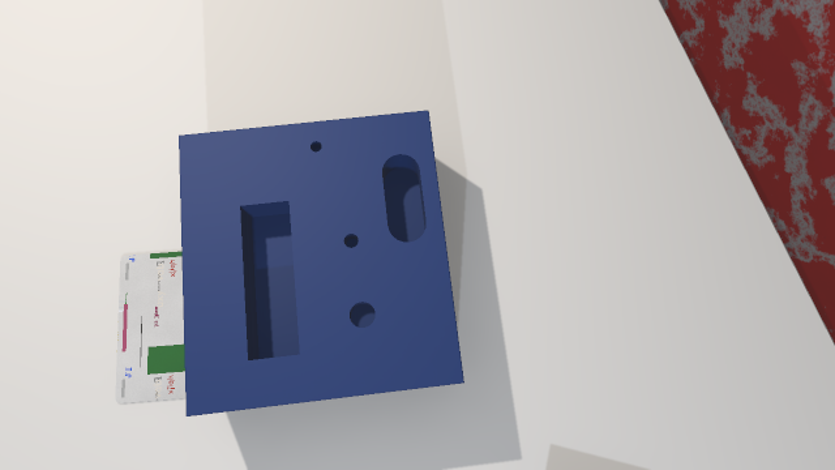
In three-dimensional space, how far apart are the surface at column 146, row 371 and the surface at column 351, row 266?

14.5 centimeters

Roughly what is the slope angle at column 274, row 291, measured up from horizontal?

0°

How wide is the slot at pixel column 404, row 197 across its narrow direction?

2.0 centimeters

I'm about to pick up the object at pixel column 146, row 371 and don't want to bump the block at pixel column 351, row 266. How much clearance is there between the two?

0.4 centimeters

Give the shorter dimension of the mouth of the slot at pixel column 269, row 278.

2.5 centimeters

